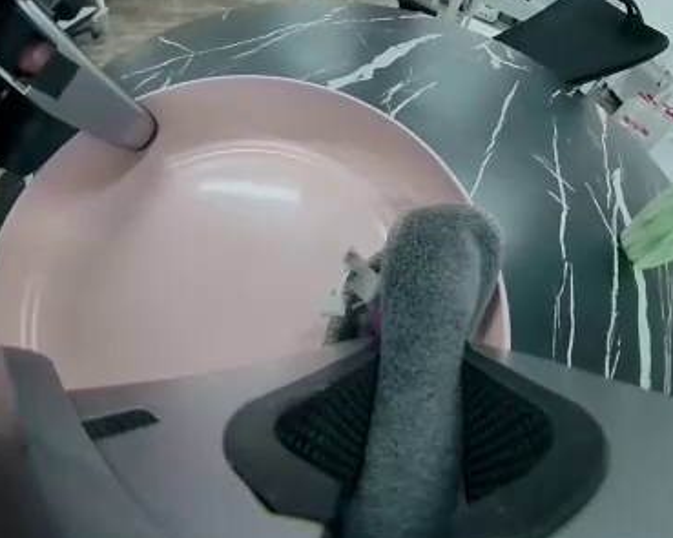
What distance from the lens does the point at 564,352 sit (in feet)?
0.429

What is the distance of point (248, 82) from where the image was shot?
154mm

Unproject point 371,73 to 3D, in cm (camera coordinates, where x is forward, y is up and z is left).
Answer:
(22.1, 18.4, -2.3)

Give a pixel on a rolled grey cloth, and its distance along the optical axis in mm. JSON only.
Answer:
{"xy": [414, 382], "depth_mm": 84}

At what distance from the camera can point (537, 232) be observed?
0.533 ft

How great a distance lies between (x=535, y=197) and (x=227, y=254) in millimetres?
220

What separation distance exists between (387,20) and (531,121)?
25.2 cm

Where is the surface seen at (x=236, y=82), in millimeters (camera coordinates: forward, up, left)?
(153, 111, 71)

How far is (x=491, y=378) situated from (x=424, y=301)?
1.33 inches

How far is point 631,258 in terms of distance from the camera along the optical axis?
0.489ft

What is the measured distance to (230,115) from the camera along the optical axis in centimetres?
16.4

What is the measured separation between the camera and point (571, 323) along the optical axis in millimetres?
137

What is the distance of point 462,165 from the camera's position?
7.20 inches

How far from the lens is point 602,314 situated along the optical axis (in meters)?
0.138

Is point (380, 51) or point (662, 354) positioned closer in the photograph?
point (662, 354)

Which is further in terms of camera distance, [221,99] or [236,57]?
[236,57]

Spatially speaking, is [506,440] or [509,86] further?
[509,86]

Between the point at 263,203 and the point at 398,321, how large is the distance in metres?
0.106
